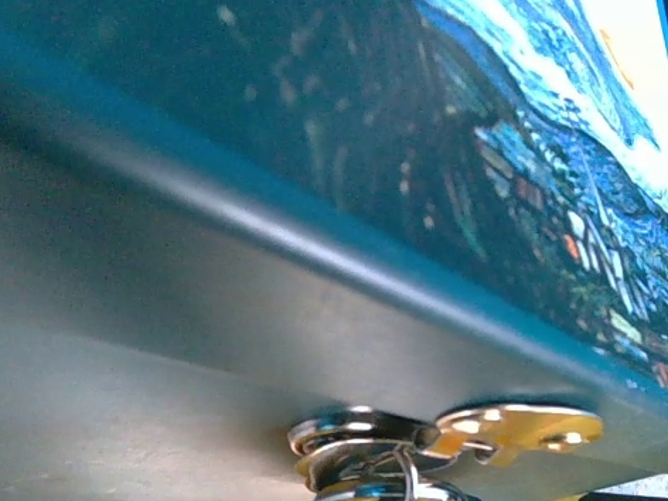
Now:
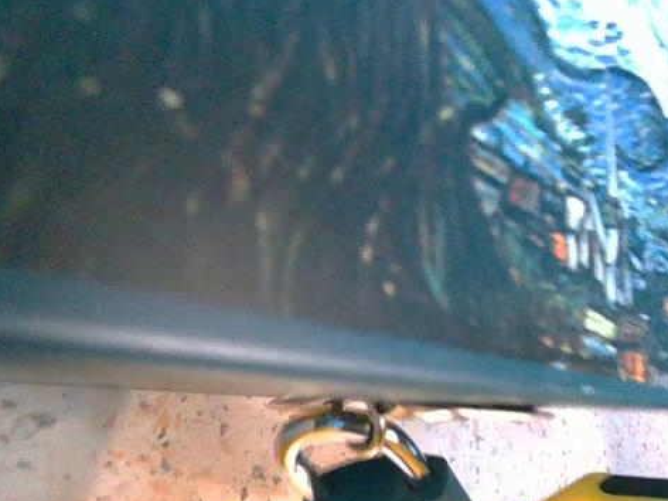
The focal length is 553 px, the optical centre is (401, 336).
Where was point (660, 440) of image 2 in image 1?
hidden
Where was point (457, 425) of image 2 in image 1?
hidden
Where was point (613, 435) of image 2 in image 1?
hidden
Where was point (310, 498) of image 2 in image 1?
moved
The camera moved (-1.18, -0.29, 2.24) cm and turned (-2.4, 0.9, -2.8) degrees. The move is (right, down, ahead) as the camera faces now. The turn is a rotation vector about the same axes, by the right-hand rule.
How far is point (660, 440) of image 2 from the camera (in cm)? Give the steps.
Same point in image 1: hidden, so can't triangulate
Depth ≈ 30.3 cm
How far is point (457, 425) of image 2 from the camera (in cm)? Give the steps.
Same point in image 1: hidden, so can't triangulate
Depth ≈ 16.4 cm
